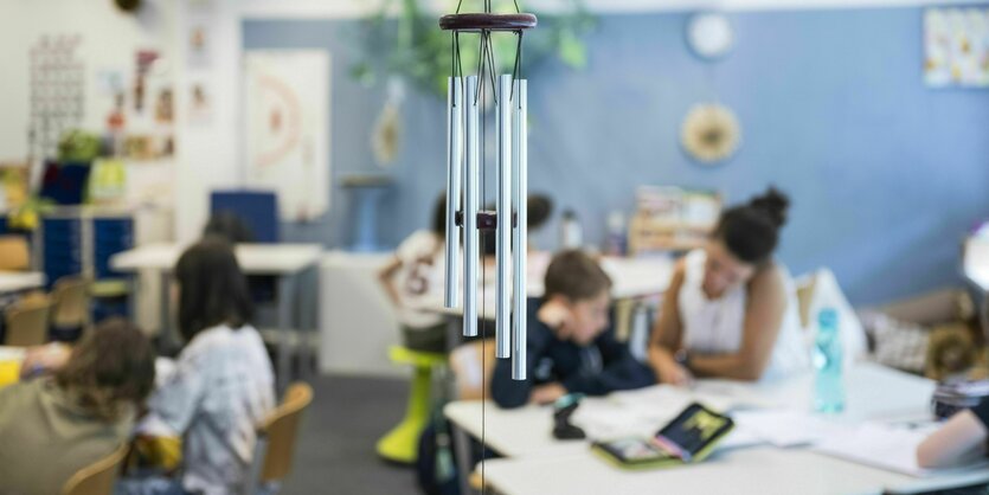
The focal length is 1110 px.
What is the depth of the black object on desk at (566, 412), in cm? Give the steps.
Edges: (569, 393), (568, 440)
Real size ≈ 13.1 cm
Size in the image = √((569 − 568)² + (440 − 393)²) = 47 px
Distance = focal length × real size ÷ size in the image = 1110 × 13.1 ÷ 47 = 309.4 cm
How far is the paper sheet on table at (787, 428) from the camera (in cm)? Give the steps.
Edges: (738, 426), (843, 427)
Real size ≈ 30.5 cm
Size in the image = √((843 − 738)² + (427 − 426)²) = 105 px
Distance = focal length × real size ÷ size in the image = 1110 × 30.5 ÷ 105 = 322.4 cm
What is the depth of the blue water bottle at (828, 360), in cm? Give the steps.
Edges: (826, 307), (829, 413)
Real size ≈ 33.9 cm
Size in the image = √((829 − 826)² + (413 − 307)²) = 106 px
Distance = focal length × real size ÷ size in the image = 1110 × 33.9 ÷ 106 = 355.0 cm
